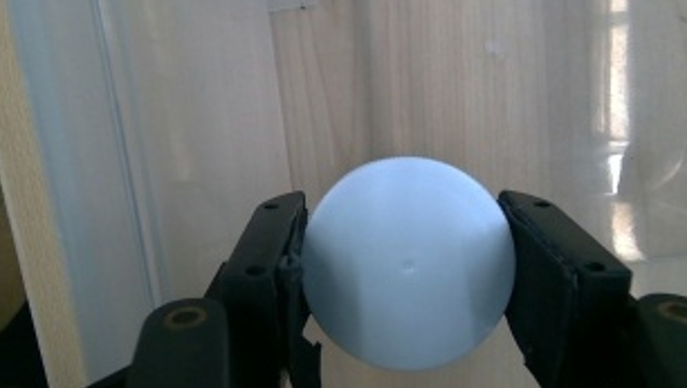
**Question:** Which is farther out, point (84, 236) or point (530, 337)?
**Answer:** point (84, 236)

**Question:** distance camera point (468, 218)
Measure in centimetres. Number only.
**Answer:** 8.9

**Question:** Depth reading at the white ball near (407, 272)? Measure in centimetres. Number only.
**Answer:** 8.8

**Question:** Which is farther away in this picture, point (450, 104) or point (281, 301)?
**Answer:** point (450, 104)

